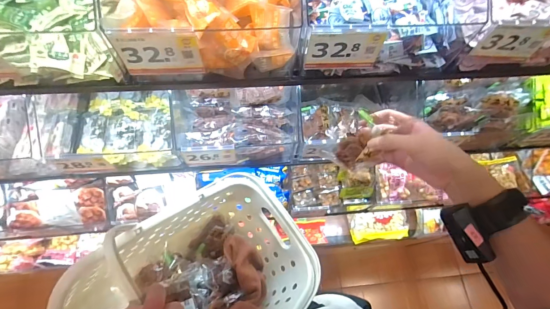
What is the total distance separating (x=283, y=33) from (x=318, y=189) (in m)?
0.504

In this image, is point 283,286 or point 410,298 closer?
point 283,286

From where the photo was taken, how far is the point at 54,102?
60.8 centimetres

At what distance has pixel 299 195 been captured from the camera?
0.774 m

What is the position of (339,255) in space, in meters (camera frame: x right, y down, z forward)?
(0.333, 0.524, 1.516)

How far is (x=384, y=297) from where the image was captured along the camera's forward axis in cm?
148.9

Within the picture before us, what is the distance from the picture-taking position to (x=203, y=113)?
58.7 centimetres

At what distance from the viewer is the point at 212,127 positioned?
0.547m

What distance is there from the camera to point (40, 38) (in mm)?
390

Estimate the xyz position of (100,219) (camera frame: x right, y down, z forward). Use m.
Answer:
(-0.422, 0.158, 0.710)

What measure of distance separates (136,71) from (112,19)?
66mm

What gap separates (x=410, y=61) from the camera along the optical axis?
39.7 cm

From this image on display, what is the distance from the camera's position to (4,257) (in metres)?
0.913

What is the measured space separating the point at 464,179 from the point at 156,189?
2.015 feet

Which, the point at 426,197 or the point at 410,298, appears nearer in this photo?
the point at 426,197

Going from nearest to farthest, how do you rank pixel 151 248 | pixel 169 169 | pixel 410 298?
pixel 151 248 → pixel 169 169 → pixel 410 298

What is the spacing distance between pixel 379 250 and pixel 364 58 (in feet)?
4.154

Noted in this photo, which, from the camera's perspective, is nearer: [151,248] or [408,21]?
[408,21]

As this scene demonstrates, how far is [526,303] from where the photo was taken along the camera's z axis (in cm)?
34.8

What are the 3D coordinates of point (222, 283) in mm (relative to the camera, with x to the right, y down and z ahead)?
(-93, 227, 517)

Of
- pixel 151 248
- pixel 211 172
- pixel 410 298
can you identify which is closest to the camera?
pixel 151 248

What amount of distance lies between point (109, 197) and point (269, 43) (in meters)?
0.567

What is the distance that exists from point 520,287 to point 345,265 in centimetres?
124.3
